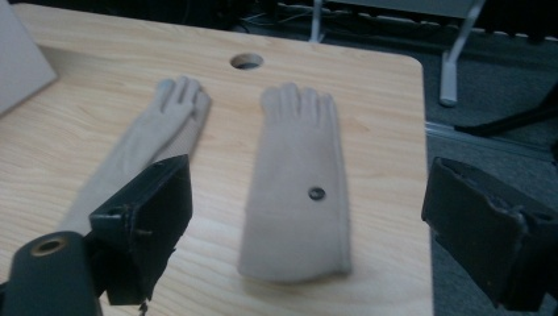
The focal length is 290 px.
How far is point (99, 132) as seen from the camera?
1.069 ft

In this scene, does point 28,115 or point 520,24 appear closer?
point 28,115

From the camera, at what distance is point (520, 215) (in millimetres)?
61

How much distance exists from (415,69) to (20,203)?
49.0 cm

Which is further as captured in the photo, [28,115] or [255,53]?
[255,53]

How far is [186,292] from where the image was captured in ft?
0.683

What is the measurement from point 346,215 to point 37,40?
22.77 inches

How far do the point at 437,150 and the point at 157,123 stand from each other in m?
1.109

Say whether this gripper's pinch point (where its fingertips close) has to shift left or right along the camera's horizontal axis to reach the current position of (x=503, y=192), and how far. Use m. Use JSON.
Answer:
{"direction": "right", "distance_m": 0.046}

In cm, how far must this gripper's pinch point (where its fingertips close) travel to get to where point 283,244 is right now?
12.1

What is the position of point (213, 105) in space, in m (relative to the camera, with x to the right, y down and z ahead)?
(-0.080, -0.064, 0.356)

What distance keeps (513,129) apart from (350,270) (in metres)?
1.239

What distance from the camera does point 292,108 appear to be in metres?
0.321

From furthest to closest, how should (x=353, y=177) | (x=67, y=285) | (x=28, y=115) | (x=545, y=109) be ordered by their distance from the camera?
1. (x=545, y=109)
2. (x=28, y=115)
3. (x=353, y=177)
4. (x=67, y=285)

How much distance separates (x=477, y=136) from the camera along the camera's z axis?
116.9 cm

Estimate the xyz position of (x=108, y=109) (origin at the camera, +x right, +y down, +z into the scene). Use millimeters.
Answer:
(-210, -59, 352)

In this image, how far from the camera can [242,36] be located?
48.5 cm

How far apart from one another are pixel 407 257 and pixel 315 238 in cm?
7.5

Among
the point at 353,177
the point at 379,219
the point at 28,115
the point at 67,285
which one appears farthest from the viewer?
the point at 28,115

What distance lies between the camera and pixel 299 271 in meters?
0.202

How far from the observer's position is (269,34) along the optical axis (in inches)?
70.70

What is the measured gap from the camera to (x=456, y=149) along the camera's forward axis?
112.4 centimetres

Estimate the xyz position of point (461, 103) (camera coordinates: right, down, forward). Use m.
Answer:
(0.849, -0.252, 1.320)

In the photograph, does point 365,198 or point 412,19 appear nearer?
point 365,198

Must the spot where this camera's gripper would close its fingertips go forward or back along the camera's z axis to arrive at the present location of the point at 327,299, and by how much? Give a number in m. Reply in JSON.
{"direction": "forward", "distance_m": 0.091}

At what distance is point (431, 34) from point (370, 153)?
6.172ft

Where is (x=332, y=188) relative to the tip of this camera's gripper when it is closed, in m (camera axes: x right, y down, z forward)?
(0.039, 0.021, 0.140)
